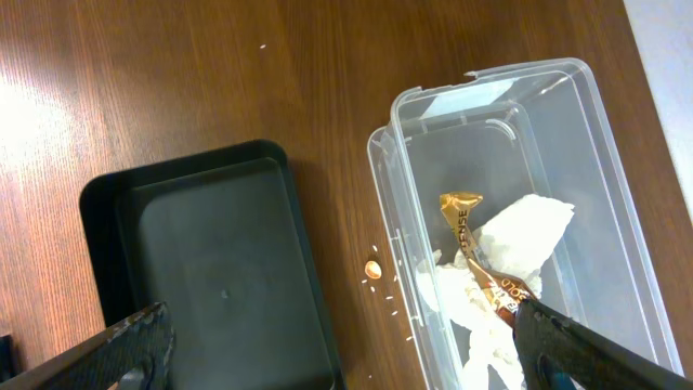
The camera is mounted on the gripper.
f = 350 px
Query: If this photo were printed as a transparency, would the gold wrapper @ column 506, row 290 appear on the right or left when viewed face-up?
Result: right
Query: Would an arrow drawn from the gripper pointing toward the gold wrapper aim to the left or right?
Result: right
